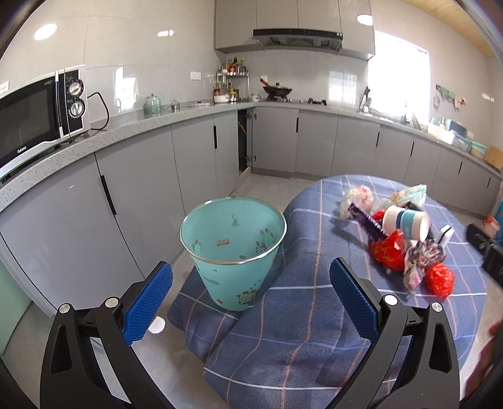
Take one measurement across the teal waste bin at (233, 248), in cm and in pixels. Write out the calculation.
Physical span ~ 20.5 cm
Edge pixels: (180, 226), (271, 268)
Apparent span = sqrt((271 - 180)**2 + (268 - 226)**2) = 100 px
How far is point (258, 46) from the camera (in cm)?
168.0
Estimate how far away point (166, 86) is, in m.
1.281
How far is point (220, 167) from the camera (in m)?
1.319
